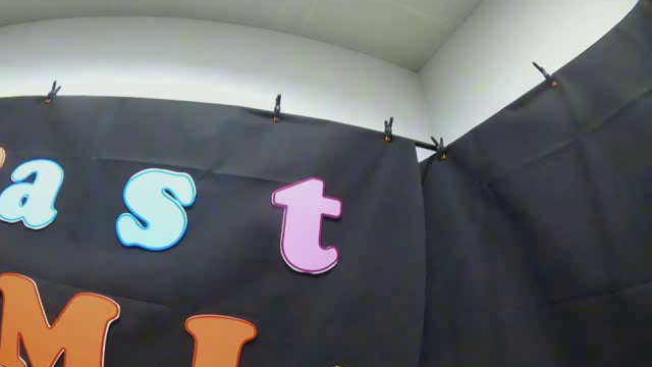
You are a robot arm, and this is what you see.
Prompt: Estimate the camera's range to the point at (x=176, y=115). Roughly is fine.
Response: 0.92 m.

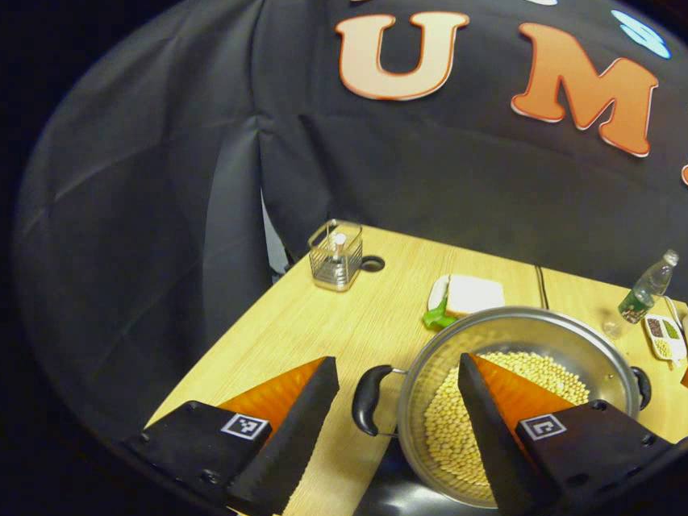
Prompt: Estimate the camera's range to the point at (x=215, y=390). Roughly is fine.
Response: 0.30 m.

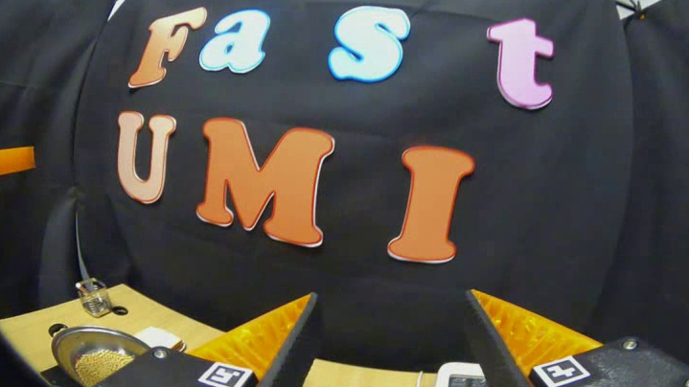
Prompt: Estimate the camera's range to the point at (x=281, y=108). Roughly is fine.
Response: 0.74 m.

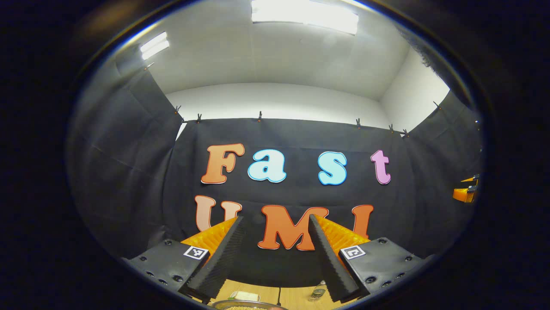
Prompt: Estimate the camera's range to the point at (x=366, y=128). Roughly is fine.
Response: 0.81 m.

